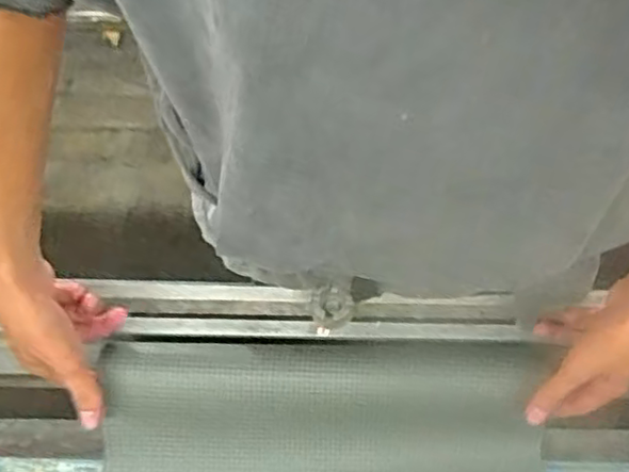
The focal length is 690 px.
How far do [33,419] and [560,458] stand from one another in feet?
1.571

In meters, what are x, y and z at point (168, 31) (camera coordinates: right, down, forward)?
(-0.072, -0.101, 0.372)

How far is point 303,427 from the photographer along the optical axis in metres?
0.617

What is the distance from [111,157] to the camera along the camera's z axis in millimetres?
1568

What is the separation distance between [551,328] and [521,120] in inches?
10.13

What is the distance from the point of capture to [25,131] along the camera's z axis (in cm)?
48.9

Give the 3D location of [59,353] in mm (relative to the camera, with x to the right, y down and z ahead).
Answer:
(-194, 92, 535)

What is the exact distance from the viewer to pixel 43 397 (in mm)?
643

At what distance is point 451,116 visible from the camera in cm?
36.6

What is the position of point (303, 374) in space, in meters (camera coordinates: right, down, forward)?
(-0.009, 0.131, 0.631)

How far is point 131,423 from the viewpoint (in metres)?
0.594

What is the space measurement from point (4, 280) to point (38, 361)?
81mm

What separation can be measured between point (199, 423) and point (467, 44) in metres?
0.420

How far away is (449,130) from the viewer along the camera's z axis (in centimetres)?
37.5

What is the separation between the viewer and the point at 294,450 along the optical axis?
2.006 ft

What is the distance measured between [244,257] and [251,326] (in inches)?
5.89

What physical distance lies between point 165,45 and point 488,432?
417 mm

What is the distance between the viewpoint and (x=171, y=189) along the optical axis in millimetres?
1580
